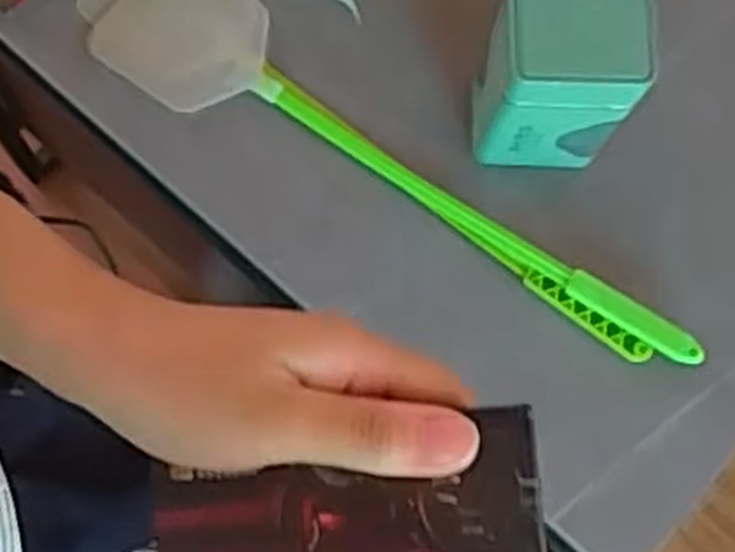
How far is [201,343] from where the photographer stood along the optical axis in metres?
0.300

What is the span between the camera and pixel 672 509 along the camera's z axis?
2.340ft

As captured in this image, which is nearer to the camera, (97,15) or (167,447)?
(167,447)

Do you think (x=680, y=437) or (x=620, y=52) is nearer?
(x=620, y=52)

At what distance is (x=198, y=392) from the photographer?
0.959 ft

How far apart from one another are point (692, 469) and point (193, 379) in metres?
0.512

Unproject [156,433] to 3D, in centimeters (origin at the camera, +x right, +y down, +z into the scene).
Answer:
(-6.0, 4.5, 30.1)

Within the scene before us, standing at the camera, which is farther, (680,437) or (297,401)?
(680,437)

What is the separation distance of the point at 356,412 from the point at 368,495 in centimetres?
2.9

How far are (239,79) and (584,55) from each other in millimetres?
257

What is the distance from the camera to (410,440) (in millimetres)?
297

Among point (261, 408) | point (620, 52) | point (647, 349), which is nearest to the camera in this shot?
point (261, 408)

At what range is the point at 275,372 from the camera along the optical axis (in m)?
0.297

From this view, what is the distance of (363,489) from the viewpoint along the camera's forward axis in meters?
0.312

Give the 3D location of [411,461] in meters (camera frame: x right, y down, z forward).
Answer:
(0.012, 0.052, 0.298)

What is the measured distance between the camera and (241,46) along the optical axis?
773 mm

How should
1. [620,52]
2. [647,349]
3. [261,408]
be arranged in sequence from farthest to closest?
[647,349] → [620,52] → [261,408]

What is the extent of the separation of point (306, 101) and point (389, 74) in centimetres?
7.1

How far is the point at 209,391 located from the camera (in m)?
0.293

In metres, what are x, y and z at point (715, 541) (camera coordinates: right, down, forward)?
(0.504, 0.384, 1.584)

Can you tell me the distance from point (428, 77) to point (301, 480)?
0.519 meters

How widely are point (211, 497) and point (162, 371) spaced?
0.166ft

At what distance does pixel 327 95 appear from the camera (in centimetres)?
78.0
